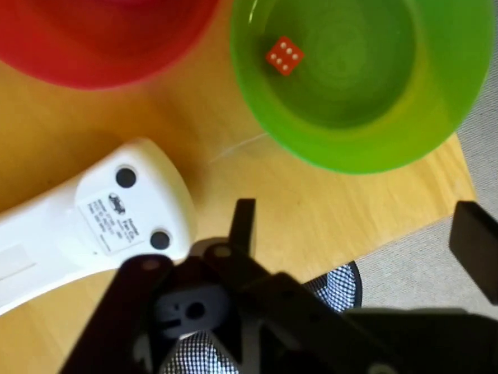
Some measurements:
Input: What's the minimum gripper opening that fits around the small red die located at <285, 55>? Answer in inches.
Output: 0.6 inches, roughly.
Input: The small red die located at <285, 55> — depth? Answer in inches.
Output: Depth: 8.1 inches.
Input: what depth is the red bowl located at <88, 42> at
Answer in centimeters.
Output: Estimated at 20.9 centimeters.
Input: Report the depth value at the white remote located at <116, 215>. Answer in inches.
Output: Roughly 7.5 inches from the viewpoint.
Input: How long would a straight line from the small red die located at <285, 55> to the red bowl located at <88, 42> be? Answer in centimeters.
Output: roughly 10.1 centimeters
